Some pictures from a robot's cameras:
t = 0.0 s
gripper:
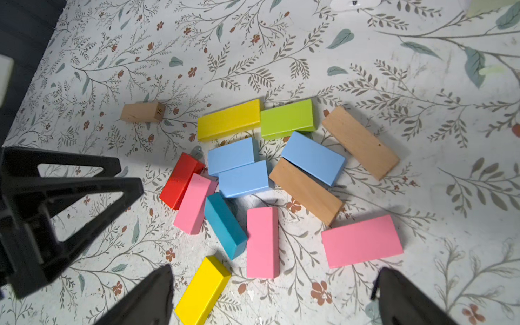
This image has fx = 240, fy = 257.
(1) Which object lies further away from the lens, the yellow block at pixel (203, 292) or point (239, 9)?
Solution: point (239, 9)
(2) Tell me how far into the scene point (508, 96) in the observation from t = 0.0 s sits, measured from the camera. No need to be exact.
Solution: 18 centimeters
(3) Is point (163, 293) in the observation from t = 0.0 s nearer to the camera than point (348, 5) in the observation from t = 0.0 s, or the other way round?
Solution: point (163, 293) in the observation from t = 0.0 s
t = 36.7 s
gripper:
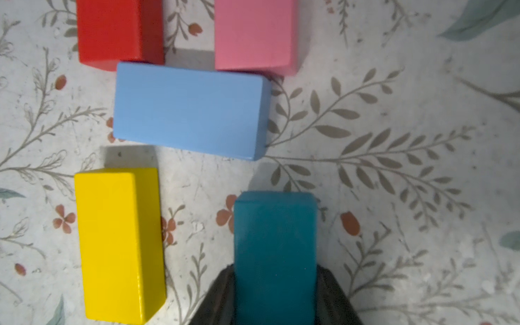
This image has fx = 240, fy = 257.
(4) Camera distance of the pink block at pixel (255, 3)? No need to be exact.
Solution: 8 centimeters
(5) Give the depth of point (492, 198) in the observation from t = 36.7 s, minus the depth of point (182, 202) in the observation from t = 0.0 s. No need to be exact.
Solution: -22 centimeters
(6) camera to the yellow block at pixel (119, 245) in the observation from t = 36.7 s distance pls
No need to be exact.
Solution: 10 centimeters
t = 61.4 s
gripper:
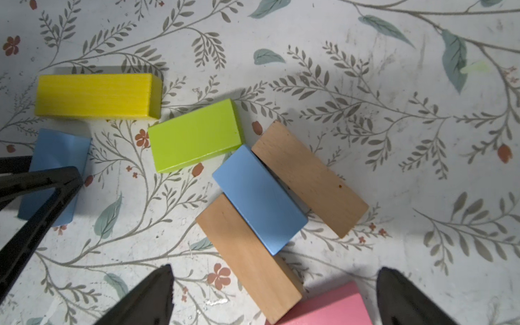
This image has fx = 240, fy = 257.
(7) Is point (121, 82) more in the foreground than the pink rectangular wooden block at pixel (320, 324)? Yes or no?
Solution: no
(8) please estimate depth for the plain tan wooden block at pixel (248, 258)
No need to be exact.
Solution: 15 centimeters
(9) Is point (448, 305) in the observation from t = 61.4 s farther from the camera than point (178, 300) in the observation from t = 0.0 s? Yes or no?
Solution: no
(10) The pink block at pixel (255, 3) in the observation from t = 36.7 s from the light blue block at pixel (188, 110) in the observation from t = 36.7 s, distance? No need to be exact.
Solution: 4 centimeters
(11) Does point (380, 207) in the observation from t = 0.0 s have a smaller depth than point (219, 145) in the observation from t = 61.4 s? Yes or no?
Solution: no
